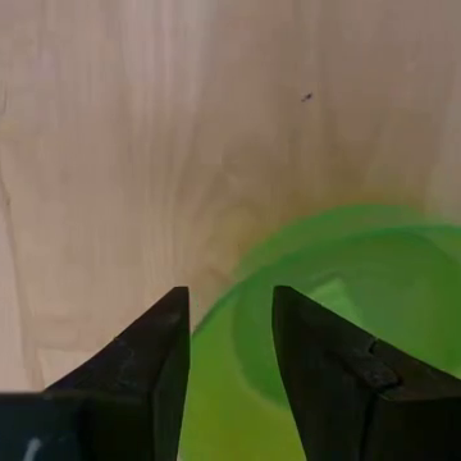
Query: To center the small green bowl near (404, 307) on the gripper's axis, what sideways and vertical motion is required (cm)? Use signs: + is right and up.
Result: +5.7, -1.4
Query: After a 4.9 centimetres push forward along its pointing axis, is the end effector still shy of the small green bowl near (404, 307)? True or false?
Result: false
